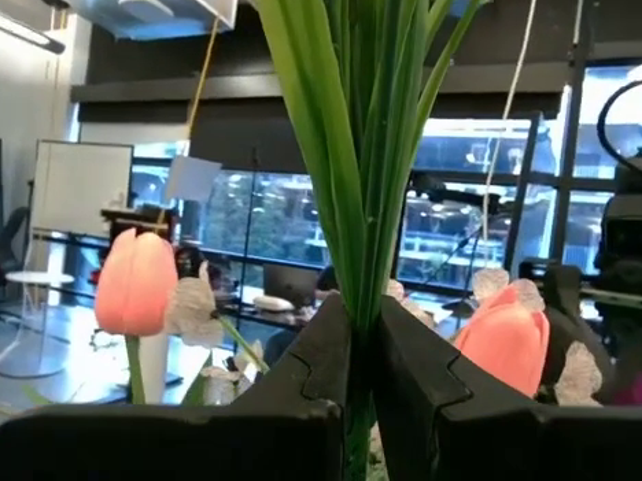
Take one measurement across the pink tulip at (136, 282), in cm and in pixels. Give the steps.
Actual size ≈ 4.5 cm
Opposite edges: (122, 333), (151, 233)
Size in pixels = √((151 − 122)² + (333 − 233)²) = 104 px
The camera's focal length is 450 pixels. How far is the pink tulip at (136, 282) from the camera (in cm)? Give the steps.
Depth = focal length × actual size / size in pixels = 450 × 4.5 / 104 = 19.5 cm
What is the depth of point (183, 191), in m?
3.496
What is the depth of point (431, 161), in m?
3.316
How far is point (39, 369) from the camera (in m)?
3.062
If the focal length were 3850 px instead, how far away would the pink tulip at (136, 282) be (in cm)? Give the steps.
Depth = focal length × actual size / size in pixels = 3850 × 4.5 / 104 = 166.6 cm
